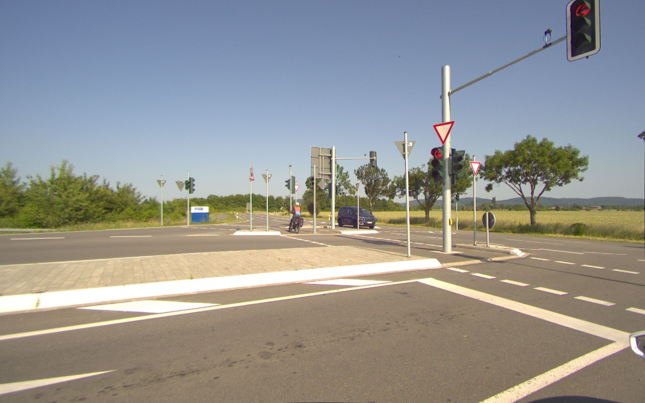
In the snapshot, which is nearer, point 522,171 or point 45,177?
point 45,177

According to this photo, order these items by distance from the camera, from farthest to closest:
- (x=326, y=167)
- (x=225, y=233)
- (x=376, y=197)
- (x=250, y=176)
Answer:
(x=376, y=197)
(x=326, y=167)
(x=250, y=176)
(x=225, y=233)

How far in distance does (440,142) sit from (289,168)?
1290cm

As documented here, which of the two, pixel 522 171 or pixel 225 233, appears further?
pixel 522 171

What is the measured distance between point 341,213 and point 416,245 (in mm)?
18051

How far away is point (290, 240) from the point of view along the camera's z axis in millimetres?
13572

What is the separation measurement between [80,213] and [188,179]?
10903mm

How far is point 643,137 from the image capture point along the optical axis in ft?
78.9

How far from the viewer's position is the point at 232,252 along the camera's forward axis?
28.9ft

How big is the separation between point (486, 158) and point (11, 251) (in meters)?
36.3

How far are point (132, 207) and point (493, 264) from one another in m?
38.2

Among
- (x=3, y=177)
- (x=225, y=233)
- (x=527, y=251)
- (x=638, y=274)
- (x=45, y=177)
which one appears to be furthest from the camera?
(x=3, y=177)

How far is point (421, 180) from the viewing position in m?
47.6

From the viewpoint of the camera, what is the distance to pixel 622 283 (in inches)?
259

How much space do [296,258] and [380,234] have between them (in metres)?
10.1

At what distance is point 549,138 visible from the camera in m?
31.6

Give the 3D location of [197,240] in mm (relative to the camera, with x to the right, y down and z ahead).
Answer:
(-4889, 1339, 12645)

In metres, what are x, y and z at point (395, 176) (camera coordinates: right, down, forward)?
(10.97, -4.12, 51.09)

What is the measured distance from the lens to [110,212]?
34.0 metres

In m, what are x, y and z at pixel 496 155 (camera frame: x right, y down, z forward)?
(18.03, -4.92, 34.74)

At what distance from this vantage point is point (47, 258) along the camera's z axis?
25.8 feet

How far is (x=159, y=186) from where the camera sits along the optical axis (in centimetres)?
2114

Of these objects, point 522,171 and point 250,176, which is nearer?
point 250,176
